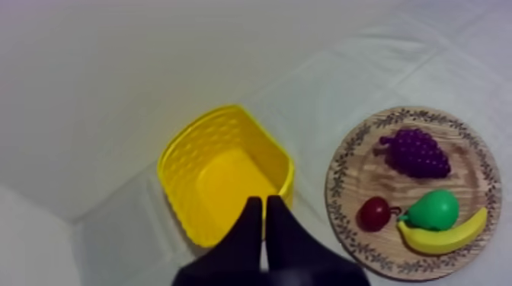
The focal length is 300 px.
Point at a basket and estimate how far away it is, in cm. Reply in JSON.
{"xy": [221, 176], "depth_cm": 58.1}
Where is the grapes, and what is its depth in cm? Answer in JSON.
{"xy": [417, 152], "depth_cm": 43.1}
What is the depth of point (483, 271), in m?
0.331
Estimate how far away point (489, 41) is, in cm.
54.8
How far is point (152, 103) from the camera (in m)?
0.570
